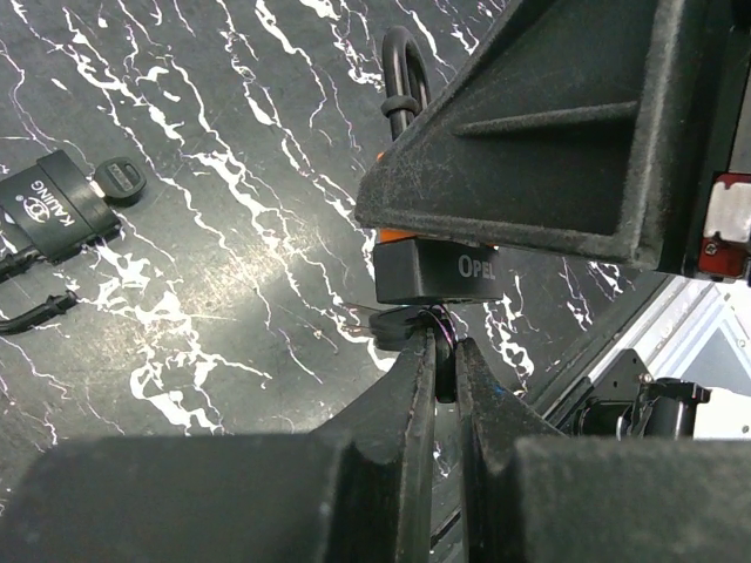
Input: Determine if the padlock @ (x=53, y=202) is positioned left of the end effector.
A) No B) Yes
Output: B
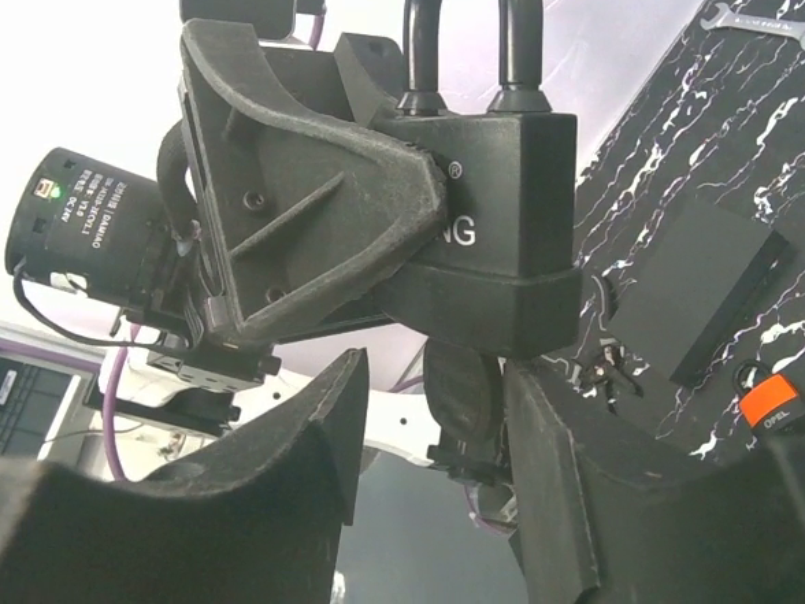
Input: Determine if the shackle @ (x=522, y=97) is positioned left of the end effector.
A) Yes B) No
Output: B
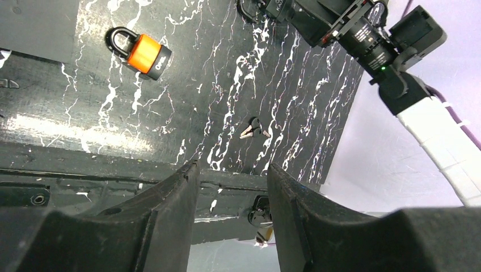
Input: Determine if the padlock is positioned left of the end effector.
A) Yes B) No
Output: A
